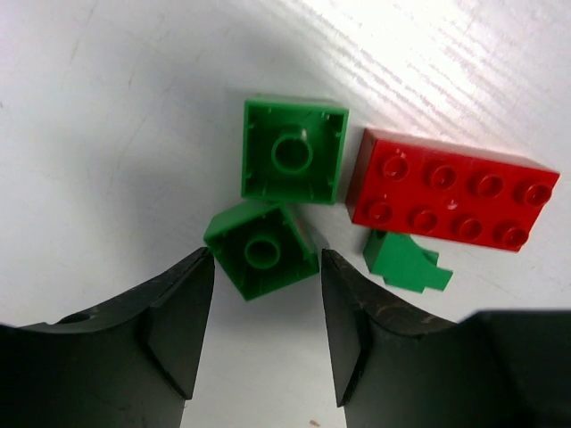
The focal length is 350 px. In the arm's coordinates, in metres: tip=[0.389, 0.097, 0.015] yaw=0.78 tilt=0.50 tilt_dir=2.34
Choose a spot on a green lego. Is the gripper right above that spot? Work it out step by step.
Green lego: at (294, 140)
Spot straight below the gripper: (266, 256)
Offset right in the image: about 0.011 m
Offset up in the image: about 0.051 m
Image right, in the arm's axes = (cos(yaw), sin(yaw)) = (cos(0.78), sin(0.78)) = (0.711, 0.703)
Image up, in the arm's axes = (-sin(yaw), cos(yaw)) = (-0.703, 0.711)
Move = offset right * image right + offset up * image up = 0.011 * (0.711, 0.703) + 0.051 * (-0.703, 0.711) = (-0.028, 0.044) m
Goal = tip + move = (0.389, 0.097) + (-0.028, 0.044) = (0.361, 0.141) m
Distance to move = sqrt((-0.028)^2 + 0.044^2) = 0.052 m
Lined up (within 0.02 m)? 0.052 >= 0.02, so no
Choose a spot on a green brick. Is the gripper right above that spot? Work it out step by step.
Green brick: at (393, 256)
Spot straight below the gripper: (266, 256)
Offset right in the image: about 0.050 m
Offset up in the image: about 0.007 m
Image right, in the arm's axes = (cos(yaw), sin(yaw)) = (cos(0.78), sin(0.78)) = (0.711, 0.703)
Image up, in the arm's axes = (-sin(yaw), cos(yaw)) = (-0.703, 0.711)
Move = offset right * image right + offset up * image up = 0.050 * (0.711, 0.703) + 0.007 * (-0.703, 0.711) = (0.031, 0.040) m
Goal = tip + move = (0.389, 0.097) + (0.031, 0.040) = (0.420, 0.137) m
Distance to move = sqrt(0.031^2 + 0.040^2) = 0.051 m
Lined up (within 0.02 m)? 0.051 >= 0.02, so no
